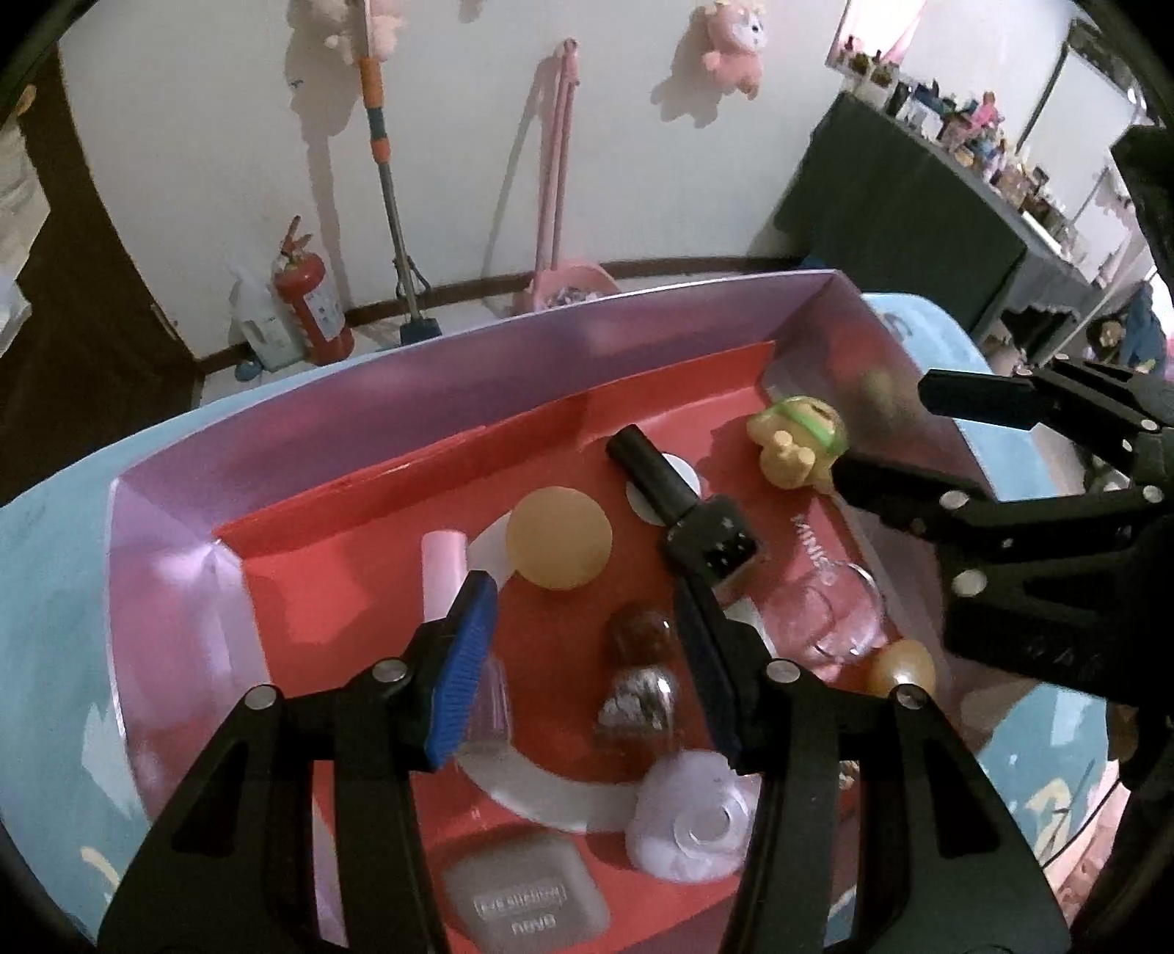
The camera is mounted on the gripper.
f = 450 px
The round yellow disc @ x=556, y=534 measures 38 millimetres across.
